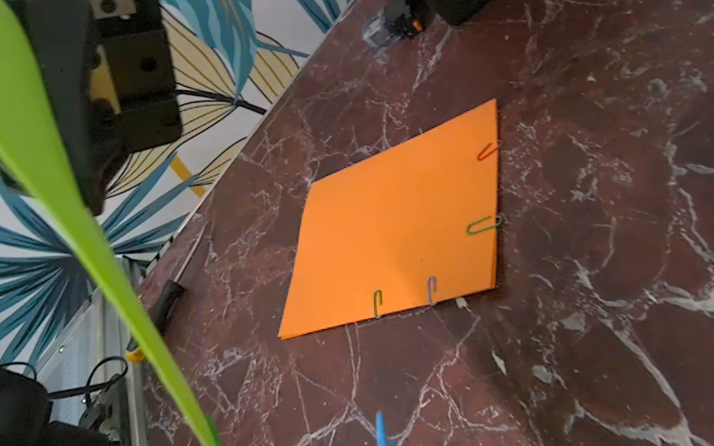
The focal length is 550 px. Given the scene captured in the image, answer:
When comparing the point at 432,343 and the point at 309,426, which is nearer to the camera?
the point at 432,343

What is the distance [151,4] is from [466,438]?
264 millimetres

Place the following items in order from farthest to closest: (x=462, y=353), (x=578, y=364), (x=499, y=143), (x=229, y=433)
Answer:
(x=229, y=433) > (x=499, y=143) > (x=462, y=353) > (x=578, y=364)

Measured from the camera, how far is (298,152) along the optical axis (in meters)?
0.597

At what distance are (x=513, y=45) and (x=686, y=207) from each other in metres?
0.201

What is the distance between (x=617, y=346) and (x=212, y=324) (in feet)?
1.304

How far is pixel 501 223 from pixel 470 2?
0.706ft

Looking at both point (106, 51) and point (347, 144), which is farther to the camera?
point (347, 144)

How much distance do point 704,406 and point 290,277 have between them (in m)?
0.343

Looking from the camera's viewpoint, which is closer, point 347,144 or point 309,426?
point 309,426

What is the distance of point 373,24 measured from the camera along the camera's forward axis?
0.565 meters

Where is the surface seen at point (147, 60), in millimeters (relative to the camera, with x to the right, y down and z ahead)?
(-89, -66, 236)

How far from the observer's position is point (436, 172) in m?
0.426

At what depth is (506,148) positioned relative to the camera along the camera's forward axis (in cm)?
39.0

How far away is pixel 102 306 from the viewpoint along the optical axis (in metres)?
0.777

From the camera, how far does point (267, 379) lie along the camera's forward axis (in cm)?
46.7

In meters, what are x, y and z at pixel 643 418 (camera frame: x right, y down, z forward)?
(0.136, 0.085, 0.257)

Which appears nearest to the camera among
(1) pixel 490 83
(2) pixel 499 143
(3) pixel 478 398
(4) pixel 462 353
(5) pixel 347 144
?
(3) pixel 478 398

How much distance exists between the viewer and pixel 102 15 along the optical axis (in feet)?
0.726

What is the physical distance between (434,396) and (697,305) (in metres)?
0.158

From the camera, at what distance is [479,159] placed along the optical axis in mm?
400

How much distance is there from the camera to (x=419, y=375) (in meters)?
0.361

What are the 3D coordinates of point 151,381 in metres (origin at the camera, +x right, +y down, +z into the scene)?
(-0.212, 0.151, 0.598)
